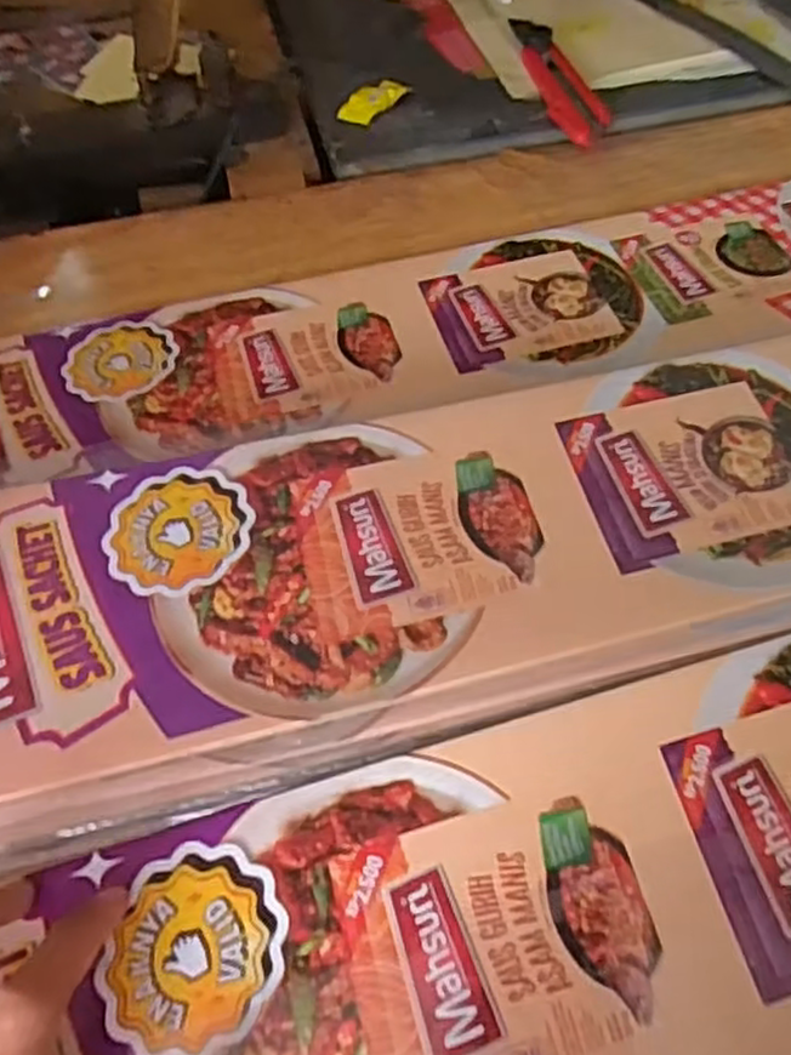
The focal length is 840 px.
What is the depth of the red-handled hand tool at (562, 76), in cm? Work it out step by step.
Edges: (510, 19), (597, 138)
Real size across the view ≈ 10.1 cm
Size in the image = √((597 − 510)² + (138 − 19)²) = 147 px
Depth = focal length × real size ÷ size in the image = 840 × 10.1 ÷ 147 = 57.7 cm
